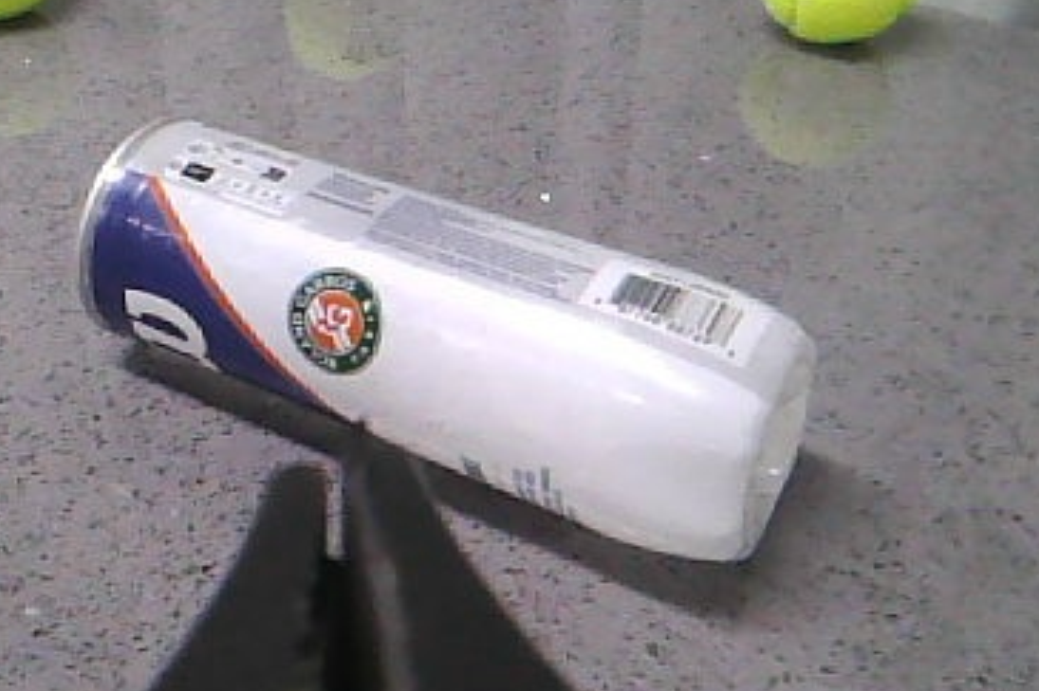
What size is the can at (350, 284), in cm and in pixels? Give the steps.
Real size ≈ 21.7 cm
Edge pixels: (94, 182), (791, 461)
Apparent size = √((791 - 94)² + (461 - 182)²) = 751 px
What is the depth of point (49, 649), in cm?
36.2
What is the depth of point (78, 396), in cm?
44.7
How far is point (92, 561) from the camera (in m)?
0.388
